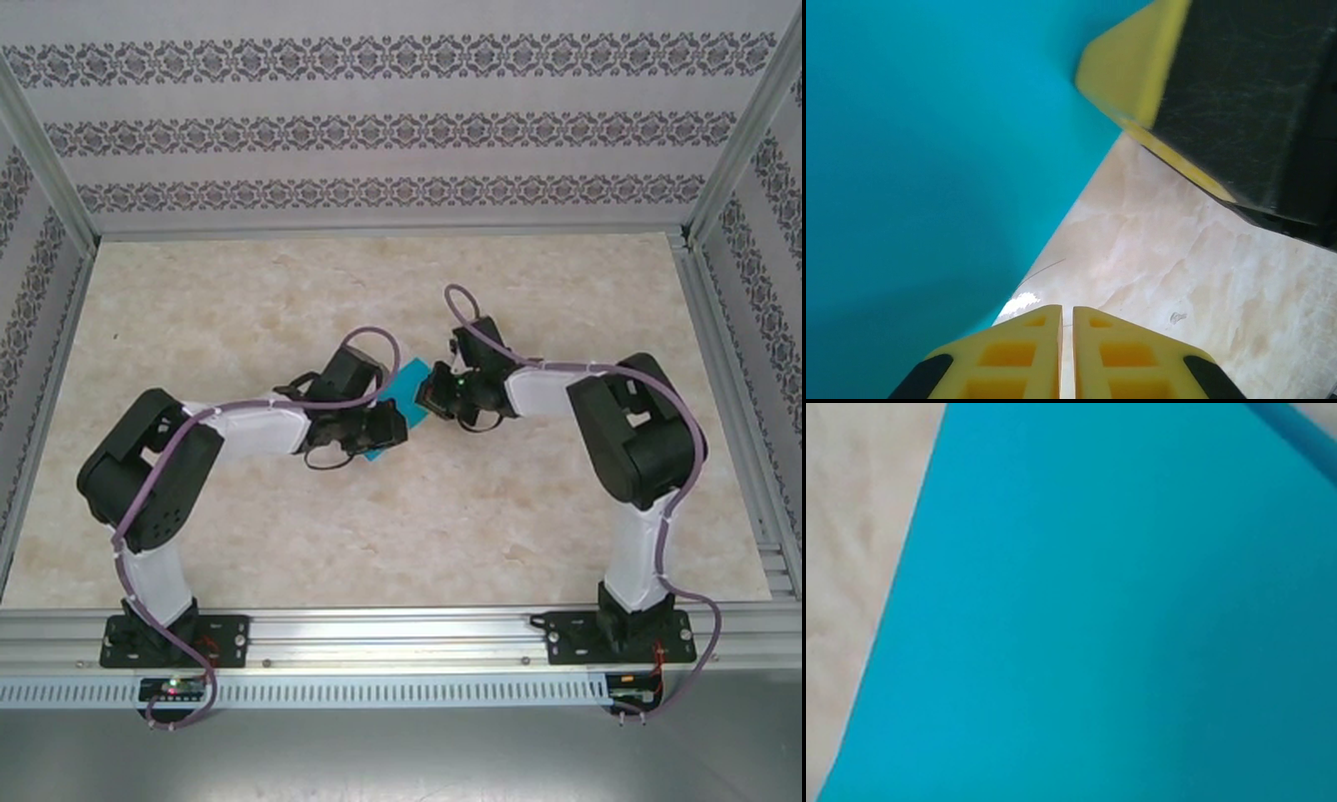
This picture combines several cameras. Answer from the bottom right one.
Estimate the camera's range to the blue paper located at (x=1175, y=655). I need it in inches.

3.1 inches

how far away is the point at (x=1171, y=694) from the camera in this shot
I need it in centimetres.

8.0 centimetres

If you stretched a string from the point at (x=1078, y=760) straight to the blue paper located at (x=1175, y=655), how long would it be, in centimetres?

2.1 centimetres

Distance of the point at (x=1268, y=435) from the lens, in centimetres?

6.9 centimetres

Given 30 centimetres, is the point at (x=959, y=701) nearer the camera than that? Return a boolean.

true

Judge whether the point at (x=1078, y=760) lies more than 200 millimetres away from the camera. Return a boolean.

false

